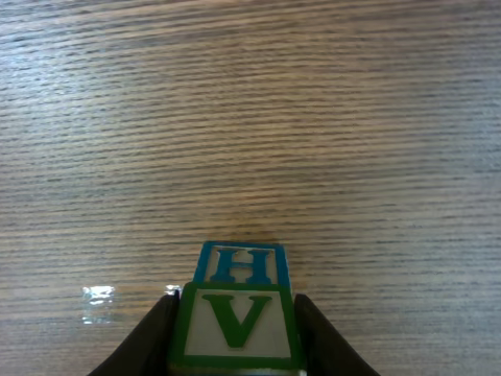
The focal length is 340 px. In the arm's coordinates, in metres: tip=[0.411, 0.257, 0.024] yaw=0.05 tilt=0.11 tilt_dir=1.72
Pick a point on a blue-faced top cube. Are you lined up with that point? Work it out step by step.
Blue-faced top cube: at (235, 262)
Where the gripper would land: (235, 311)
Gap right in the image ≈ -0.001 m
Gap up in the image ≈ 0.007 m
Image right, in the arm's axes = (cos(yaw), sin(yaw)) = (cos(0.05), sin(0.05)) = (0.999, 0.050)
Image up, in the arm's axes = (-sin(yaw), cos(yaw)) = (-0.050, 0.999)
Move = gap right × image right + gap up × image up = -0.001 × (0.999, 0.050) + 0.007 × (-0.050, 0.999) = (-0.001, 0.007) m
Target = tip + move = (0.411, 0.257) + (-0.001, 0.007) = (0.410, 0.264) m
Length of the move = √((-0.001)² + 0.007²) = 0.007 m
Lined up (within 0.02 m)? 0.007 < 0.02, so yes
